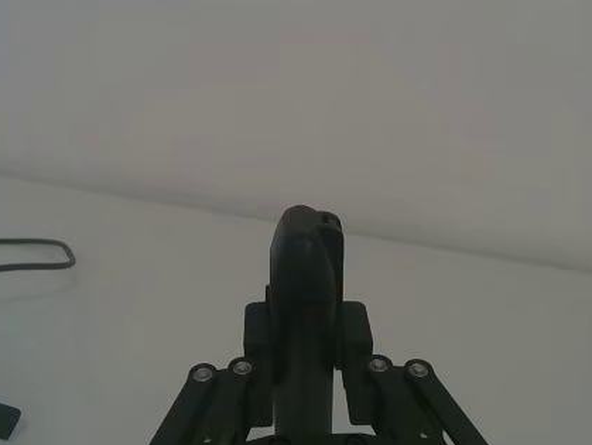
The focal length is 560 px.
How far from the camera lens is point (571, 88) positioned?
47.1 cm

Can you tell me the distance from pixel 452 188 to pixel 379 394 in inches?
16.89

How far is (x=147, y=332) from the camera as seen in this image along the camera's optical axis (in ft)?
1.350

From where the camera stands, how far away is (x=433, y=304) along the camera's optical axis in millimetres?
461

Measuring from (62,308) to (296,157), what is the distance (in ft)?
0.884

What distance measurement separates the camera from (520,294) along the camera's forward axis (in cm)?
48.2

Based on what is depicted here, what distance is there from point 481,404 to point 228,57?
38.8 centimetres

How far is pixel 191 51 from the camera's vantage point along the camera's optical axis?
0.560 meters

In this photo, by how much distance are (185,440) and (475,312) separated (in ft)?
1.220

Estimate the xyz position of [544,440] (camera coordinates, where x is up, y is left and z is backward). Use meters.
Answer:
(-0.130, -0.148, -0.337)

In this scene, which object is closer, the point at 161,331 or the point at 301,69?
the point at 161,331

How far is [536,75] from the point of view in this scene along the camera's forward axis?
1.555ft

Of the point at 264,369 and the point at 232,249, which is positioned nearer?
the point at 264,369

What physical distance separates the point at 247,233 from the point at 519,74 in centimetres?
29.3

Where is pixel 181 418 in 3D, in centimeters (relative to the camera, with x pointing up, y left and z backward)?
(-4.5, 2.6, -12.8)

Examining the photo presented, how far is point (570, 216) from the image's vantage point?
521 mm

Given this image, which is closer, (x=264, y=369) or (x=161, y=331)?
(x=264, y=369)

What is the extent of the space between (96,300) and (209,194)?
21.6 cm

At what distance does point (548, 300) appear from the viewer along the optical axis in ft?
1.557

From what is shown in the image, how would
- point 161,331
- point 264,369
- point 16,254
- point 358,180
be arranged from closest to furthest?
1. point 264,369
2. point 161,331
3. point 16,254
4. point 358,180

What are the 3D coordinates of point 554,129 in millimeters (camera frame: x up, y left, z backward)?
(82, -228, -490)

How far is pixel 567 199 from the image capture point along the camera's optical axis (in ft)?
1.688

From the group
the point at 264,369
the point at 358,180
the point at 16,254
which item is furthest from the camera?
the point at 358,180
